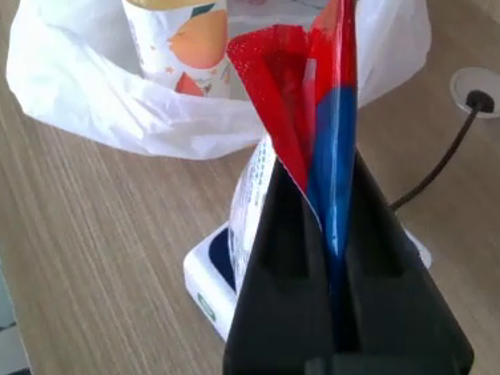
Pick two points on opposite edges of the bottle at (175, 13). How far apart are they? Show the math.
True span ≈ 5.7 cm
Opposite edges: (127, 17), (225, 9)
Span in pixels = sqrt((225 - 127)^2 + (17 - 9)^2) = 98 px
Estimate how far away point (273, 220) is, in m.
0.091
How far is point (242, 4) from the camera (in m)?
0.402
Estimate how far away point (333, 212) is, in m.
0.083
